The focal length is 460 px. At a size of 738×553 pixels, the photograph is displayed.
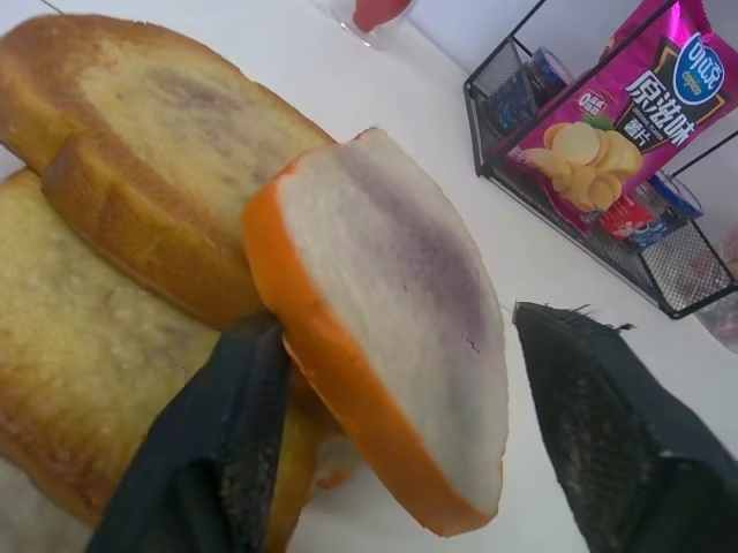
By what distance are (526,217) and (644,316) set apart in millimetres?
175

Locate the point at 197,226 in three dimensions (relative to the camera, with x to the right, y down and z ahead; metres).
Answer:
(-0.042, -0.013, 0.110)

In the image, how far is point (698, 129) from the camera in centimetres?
39.5

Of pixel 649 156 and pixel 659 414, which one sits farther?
pixel 649 156

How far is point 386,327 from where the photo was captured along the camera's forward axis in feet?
0.32

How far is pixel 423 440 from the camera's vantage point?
8.5 centimetres

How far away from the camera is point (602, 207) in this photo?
451 millimetres

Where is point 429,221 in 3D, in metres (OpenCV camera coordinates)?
(0.021, -0.021, 0.164)

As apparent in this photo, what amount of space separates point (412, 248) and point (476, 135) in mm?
354

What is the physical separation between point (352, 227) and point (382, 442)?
5.2cm

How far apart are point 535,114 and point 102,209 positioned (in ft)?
1.28

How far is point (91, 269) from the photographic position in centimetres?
11.2

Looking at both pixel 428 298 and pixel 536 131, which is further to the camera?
pixel 536 131

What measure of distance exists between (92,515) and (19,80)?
0.332 ft

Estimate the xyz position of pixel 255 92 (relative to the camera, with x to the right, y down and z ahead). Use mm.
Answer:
(-45, -74, 179)

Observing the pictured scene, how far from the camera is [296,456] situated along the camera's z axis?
11.1 centimetres

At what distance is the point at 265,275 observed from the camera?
92 millimetres

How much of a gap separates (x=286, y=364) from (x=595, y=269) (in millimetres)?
438

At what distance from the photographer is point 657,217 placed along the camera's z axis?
1.662 ft

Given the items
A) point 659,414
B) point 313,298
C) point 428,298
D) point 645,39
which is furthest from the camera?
point 645,39

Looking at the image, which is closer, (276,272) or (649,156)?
(276,272)

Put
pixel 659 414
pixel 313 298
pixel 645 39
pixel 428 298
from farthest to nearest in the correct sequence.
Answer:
pixel 645 39
pixel 428 298
pixel 313 298
pixel 659 414

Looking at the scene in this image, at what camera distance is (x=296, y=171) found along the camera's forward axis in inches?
4.29
